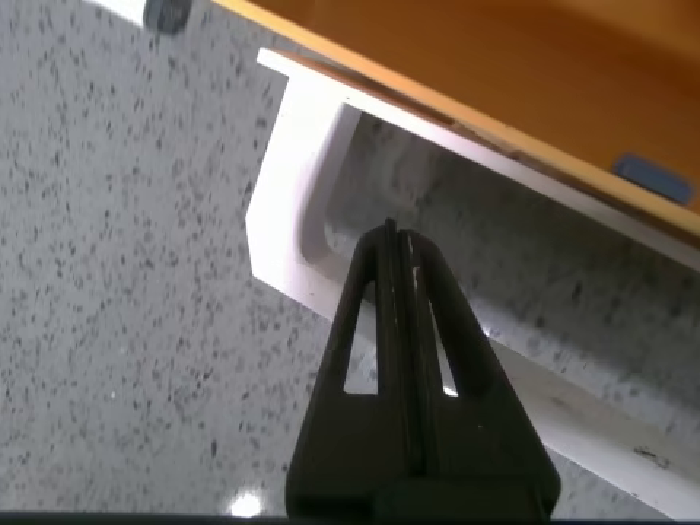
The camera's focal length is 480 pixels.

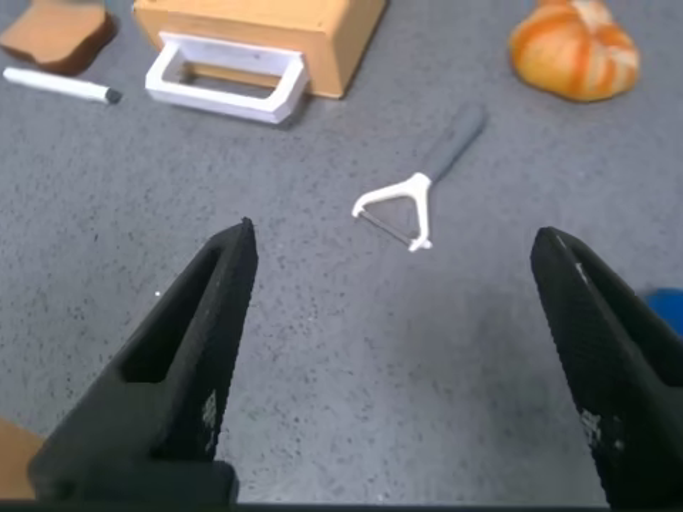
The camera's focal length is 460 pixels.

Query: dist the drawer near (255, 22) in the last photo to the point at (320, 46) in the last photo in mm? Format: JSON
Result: {"value_mm": 58}
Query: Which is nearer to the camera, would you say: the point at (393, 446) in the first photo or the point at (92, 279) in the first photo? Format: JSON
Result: {"value": "point at (393, 446) in the first photo"}
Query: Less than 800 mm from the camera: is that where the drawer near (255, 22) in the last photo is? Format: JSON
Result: {"value": true}
